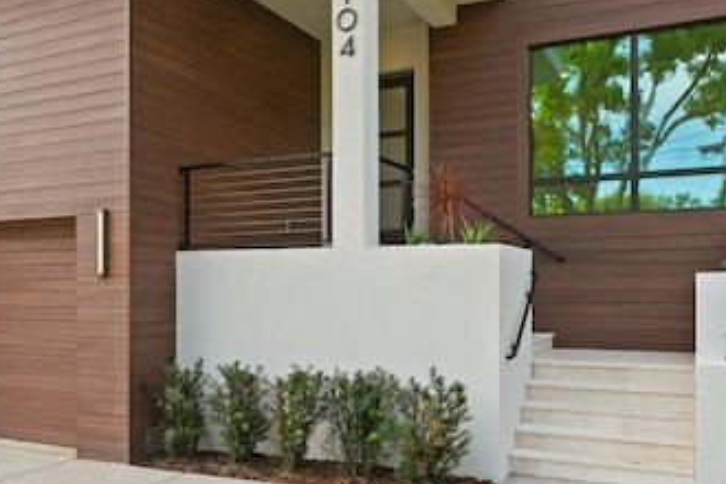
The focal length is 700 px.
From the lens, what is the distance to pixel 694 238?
24.1 feet

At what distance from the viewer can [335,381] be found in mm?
6000

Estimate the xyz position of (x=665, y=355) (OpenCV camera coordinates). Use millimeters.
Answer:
(3060, 1157, 7096)

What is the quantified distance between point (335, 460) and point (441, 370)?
1294mm

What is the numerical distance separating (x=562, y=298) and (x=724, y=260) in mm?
1667

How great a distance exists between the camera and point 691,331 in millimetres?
7263

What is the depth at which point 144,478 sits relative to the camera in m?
5.81

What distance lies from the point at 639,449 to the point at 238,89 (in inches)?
215

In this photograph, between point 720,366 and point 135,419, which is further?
point 135,419

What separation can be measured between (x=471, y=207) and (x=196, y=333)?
3.33 meters

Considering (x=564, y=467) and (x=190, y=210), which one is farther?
(x=190, y=210)

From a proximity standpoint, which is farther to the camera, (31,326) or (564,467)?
(31,326)

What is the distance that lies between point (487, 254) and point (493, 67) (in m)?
3.48

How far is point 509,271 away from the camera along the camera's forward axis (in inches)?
232

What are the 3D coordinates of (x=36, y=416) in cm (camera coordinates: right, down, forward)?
(-337, 181, 715)

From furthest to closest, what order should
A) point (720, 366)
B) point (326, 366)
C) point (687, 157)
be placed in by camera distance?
1. point (687, 157)
2. point (326, 366)
3. point (720, 366)

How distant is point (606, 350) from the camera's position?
7.48 m

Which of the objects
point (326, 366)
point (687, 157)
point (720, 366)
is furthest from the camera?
point (687, 157)

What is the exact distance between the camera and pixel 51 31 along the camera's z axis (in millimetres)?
6981

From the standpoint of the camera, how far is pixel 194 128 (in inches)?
286

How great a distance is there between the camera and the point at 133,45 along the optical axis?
21.4ft

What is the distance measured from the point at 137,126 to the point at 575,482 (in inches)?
192

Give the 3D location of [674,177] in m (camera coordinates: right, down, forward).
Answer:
(3.28, -0.67, 7.50)
